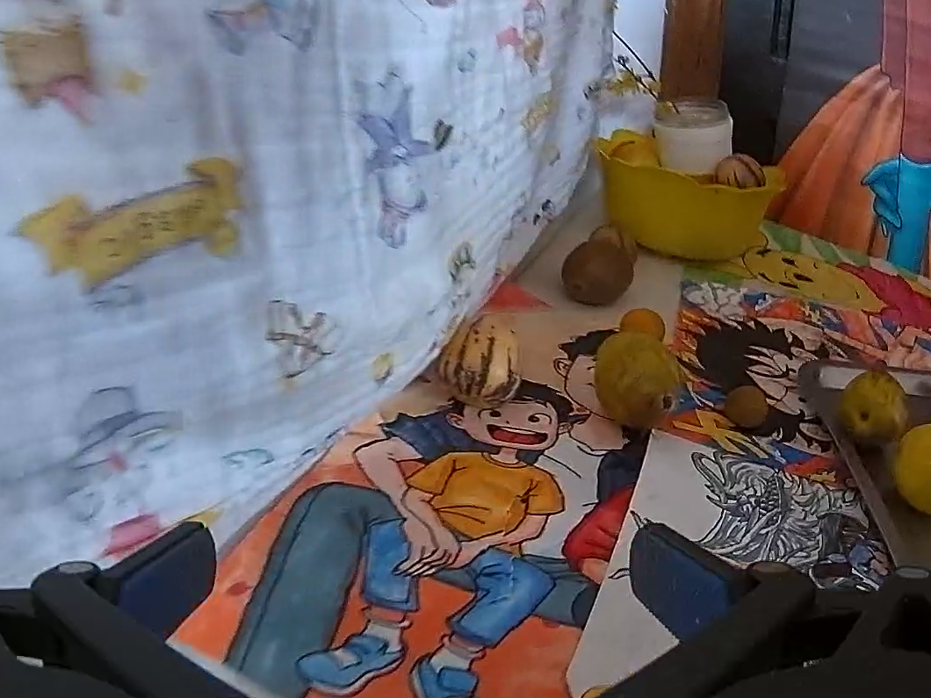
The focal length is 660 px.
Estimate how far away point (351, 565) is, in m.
0.271
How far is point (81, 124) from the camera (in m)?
0.127
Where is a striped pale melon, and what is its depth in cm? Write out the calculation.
Location: (479, 366)
Endpoints: (452, 397), (516, 333)
Apparent size = √((516 − 452)² + (397 − 333)²) = 91 px
Real size ≈ 5.1 cm
Depth = focal length × real size / apparent size = 660 × 5.1 / 91 = 37.0 cm
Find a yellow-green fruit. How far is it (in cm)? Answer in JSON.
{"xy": [638, 380], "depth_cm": 35.1}
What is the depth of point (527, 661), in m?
0.234
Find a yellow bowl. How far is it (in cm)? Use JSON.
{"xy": [681, 209], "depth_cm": 57.2}
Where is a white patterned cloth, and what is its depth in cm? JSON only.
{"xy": [153, 111], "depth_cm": 14.4}
